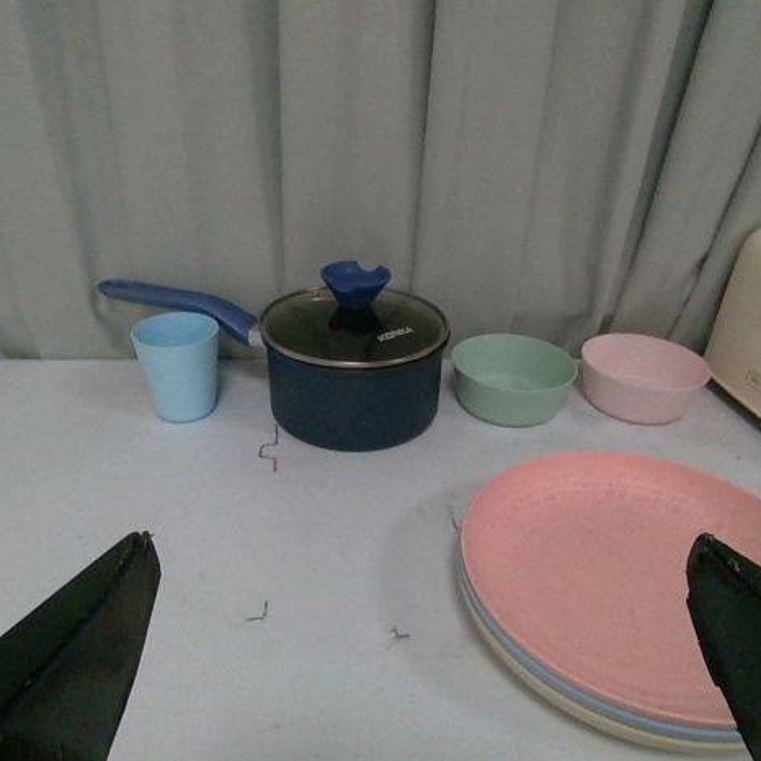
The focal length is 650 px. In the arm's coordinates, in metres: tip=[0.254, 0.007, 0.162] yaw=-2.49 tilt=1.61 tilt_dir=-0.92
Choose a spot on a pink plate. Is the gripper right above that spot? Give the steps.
Pink plate: pixel (627, 578)
Where the gripper would land: below the picture
Error right in the picture ≈ 0.184 m
Error up in the picture ≈ 0.243 m
Picture right, in the arm's axes = (cos(yaw), sin(yaw)) = (cos(-2.49), sin(-2.49)) = (-0.795, -0.606)
Picture up, in the arm's axes = (-sin(yaw), cos(yaw)) = (0.606, -0.795)
Move = error right * picture right + error up * picture up = 0.184 * (-0.795, -0.606) + 0.243 * (0.606, -0.795) = (0.001, -0.305) m
New position = tip + move = (0.254, 0.007) + (0.001, -0.305) = (0.255, -0.298) m
Length of the move = sqrt(0.001^2 + (-0.305)^2) = 0.305 m
Lined up (within 0.02 m)? 0.305 >= 0.02, so no
